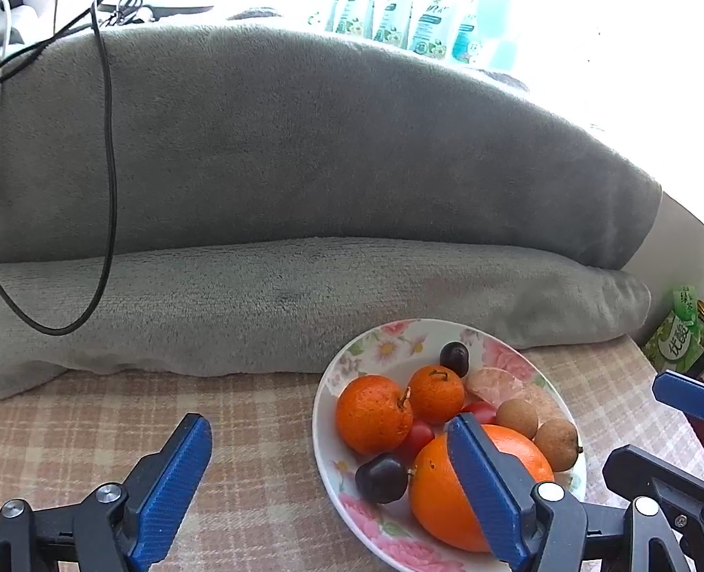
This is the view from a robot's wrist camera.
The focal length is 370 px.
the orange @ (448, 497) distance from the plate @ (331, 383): 9 cm
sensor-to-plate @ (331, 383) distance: 20 cm
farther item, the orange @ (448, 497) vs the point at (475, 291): the point at (475, 291)
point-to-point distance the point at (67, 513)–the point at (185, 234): 17 cm
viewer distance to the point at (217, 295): 19 cm
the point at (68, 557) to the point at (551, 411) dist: 24 cm
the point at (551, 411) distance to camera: 20 cm
